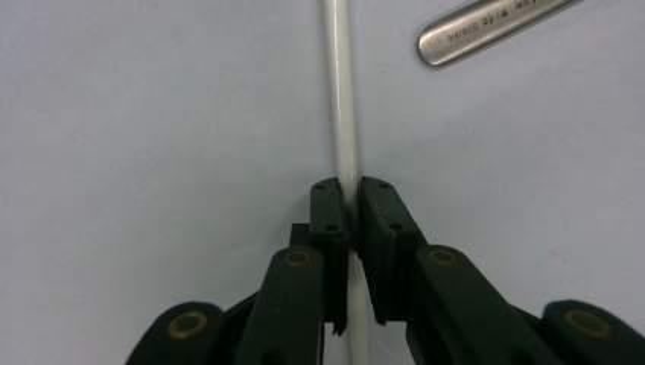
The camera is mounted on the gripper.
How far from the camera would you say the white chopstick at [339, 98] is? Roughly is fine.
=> 0.10 m
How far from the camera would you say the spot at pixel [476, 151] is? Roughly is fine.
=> 0.11 m
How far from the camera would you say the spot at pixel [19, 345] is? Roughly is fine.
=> 0.11 m
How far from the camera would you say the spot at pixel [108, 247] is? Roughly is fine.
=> 0.11 m
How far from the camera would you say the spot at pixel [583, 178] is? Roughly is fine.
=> 0.11 m
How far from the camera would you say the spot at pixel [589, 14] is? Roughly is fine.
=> 0.10 m
